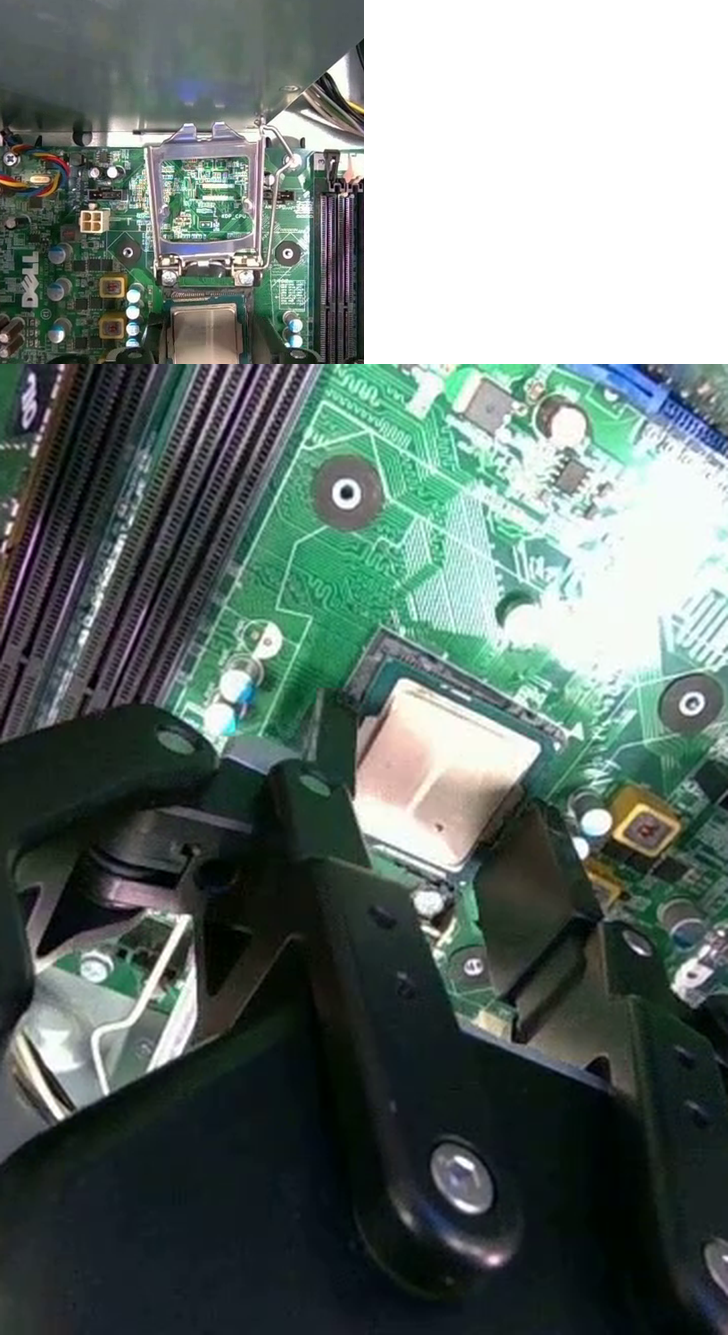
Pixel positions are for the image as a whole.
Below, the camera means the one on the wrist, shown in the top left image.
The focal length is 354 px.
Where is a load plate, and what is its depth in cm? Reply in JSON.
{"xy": [205, 202], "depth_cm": 16.7}
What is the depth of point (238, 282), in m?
0.16
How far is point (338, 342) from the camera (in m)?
0.16
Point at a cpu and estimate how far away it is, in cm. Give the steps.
Pixel: (205, 340)
Endpoints: (173, 342), (235, 338)
Size in pixels = √((235 - 173)² + (342 - 338)²) = 62 px
Actual size ≈ 2.8 cm
Distance from the camera = focal length × actual size / size in pixels = 354 × 2.8 / 62 = 16.0 cm
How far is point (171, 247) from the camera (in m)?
0.16
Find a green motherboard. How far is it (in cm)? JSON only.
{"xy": [41, 262], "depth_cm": 16.6}
